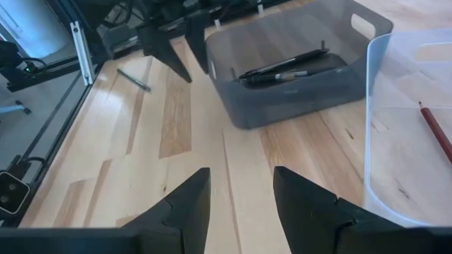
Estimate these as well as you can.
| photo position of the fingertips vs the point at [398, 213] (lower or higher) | higher |
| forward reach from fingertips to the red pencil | 4 inches |
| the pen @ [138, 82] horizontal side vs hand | left |
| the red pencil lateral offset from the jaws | 8 inches to the right |
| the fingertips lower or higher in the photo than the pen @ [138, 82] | lower |
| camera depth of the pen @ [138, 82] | 20 inches |
